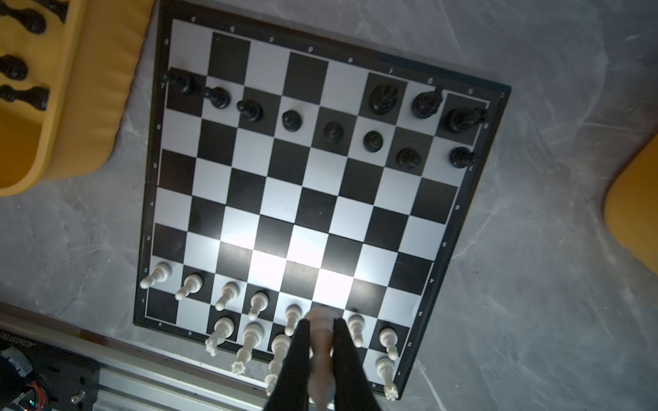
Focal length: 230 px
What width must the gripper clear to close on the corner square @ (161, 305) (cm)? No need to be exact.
3 cm
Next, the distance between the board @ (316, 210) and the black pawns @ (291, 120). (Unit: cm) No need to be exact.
7 cm
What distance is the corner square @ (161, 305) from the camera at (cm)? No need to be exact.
23 cm
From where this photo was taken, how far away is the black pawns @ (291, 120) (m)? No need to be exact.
0.19 m
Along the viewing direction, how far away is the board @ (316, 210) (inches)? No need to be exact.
8 in
